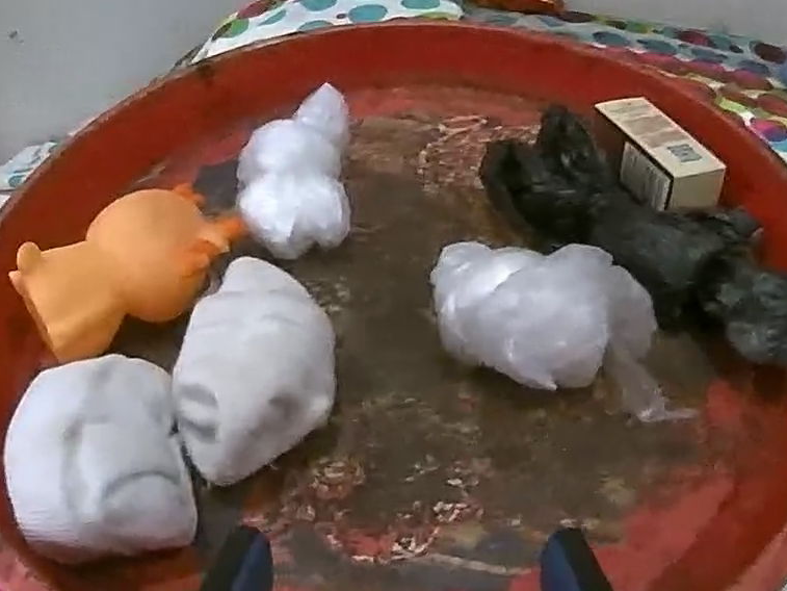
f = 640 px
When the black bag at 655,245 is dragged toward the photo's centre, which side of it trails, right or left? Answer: Right.
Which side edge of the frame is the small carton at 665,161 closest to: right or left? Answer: Right.
